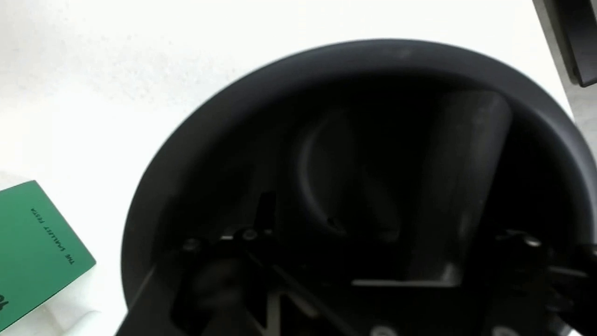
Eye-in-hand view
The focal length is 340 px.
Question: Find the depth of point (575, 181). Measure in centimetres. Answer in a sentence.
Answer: Point (575, 181) is at a depth of 12.3 centimetres.

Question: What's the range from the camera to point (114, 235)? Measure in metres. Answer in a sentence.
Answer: In camera coordinates, point (114, 235) has a depth of 0.378 metres.

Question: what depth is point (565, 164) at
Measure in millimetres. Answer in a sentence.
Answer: Point (565, 164) is at a depth of 120 millimetres.

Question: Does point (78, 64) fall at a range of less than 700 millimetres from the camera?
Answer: yes

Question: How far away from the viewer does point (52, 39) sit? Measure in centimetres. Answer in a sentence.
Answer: The z-distance from the camera to point (52, 39) is 32.2 centimetres.

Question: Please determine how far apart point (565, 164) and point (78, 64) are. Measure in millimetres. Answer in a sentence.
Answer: A string stretched from point (565, 164) to point (78, 64) would measure 377 millimetres.

